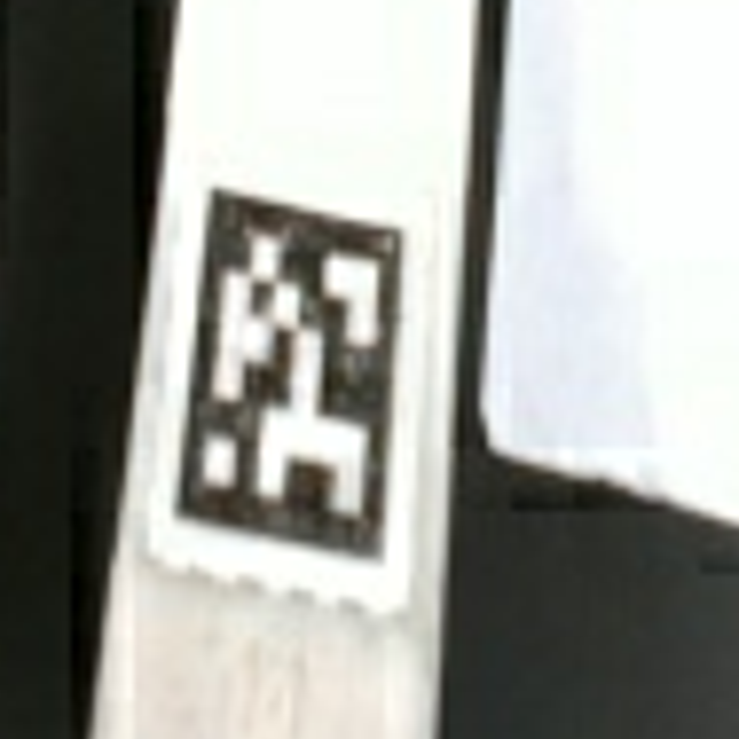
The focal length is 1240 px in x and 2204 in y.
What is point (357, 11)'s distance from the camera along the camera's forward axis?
130 millimetres

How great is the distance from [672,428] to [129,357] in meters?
0.067

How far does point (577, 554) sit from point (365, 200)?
0.041 m

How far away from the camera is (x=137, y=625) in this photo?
0.368 feet

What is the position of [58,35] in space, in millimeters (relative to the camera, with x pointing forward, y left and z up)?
(160, 40, 24)

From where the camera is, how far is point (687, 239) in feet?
0.519

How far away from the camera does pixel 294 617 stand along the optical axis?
0.113 metres

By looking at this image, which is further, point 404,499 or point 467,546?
point 467,546

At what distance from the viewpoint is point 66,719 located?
0.141 m

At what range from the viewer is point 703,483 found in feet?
0.495

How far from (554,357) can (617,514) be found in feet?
0.044

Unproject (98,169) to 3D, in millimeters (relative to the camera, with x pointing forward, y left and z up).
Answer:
(156, 34, 14)

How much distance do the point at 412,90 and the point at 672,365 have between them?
45 millimetres

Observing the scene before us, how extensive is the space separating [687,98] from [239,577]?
7.9 cm

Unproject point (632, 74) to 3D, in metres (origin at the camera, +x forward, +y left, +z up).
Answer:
(0.163, -0.035, 0.022)

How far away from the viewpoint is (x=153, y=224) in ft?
0.509

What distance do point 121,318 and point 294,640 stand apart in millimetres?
49

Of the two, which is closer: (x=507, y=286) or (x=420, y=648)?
(x=420, y=648)

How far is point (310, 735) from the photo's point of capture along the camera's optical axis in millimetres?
110

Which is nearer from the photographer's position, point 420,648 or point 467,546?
point 420,648

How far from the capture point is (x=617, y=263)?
0.514 feet
